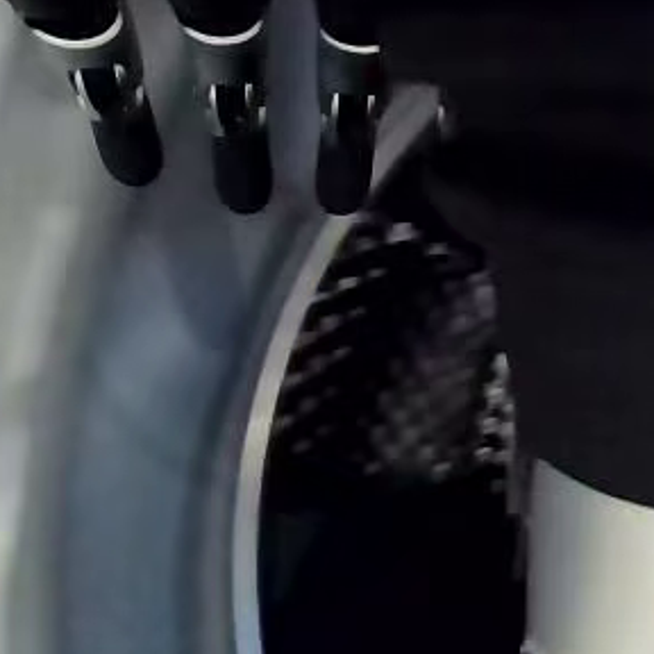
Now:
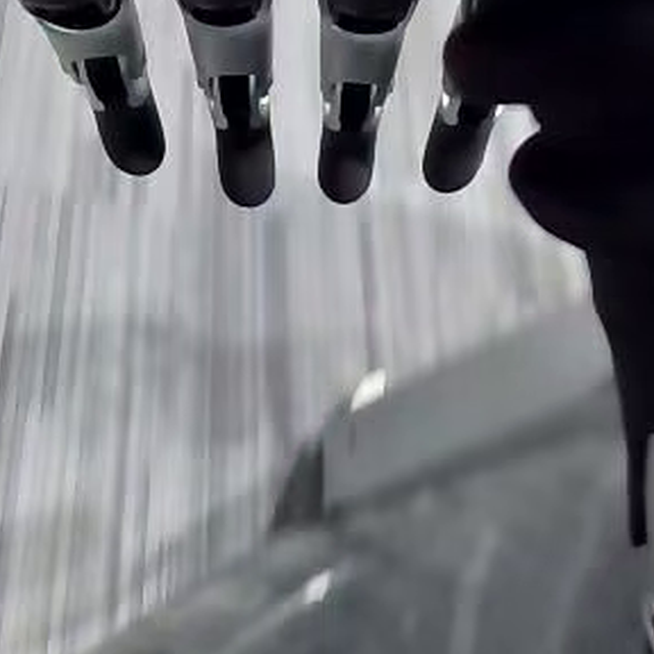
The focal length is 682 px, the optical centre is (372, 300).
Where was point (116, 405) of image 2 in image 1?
out of view
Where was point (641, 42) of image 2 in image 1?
on the gripper
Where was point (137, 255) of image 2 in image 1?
out of view
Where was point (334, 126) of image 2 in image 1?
on the gripper
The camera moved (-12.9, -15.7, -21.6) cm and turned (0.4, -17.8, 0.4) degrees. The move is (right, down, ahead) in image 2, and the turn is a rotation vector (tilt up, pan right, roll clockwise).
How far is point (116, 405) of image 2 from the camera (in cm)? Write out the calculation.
Match in image 1: out of view, so can't triangulate
Estimated depth ≈ 61.2 cm
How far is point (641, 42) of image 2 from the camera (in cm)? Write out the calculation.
Match in image 1: it moves with the camera, so can't triangulate
Estimated depth ≈ 5.0 cm
